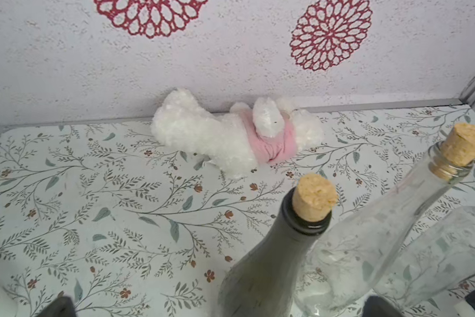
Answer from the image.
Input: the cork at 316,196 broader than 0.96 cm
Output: Yes
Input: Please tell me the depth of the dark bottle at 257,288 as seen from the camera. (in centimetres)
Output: ~25.2 cm
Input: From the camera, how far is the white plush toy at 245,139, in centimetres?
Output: ~50.4 cm
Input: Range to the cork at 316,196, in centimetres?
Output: ~16.1 cm
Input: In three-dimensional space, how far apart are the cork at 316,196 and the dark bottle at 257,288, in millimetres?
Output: ~129 mm
